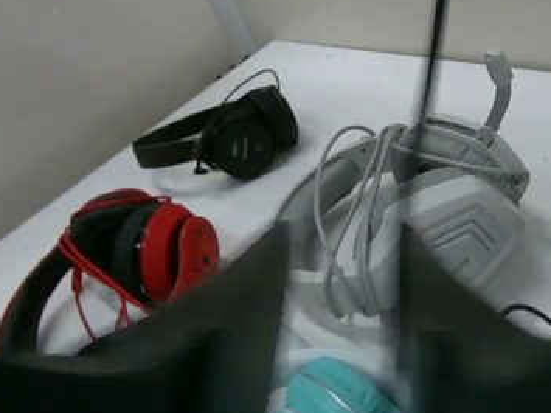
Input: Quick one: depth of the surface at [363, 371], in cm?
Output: approx. 35.8 centimetres
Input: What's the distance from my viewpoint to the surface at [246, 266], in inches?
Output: approx. 4.5 inches
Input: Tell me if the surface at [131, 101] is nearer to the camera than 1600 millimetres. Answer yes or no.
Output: yes
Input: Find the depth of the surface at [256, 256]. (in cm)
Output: approx. 11.9 centimetres
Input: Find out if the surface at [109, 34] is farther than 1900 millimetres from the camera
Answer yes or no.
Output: no
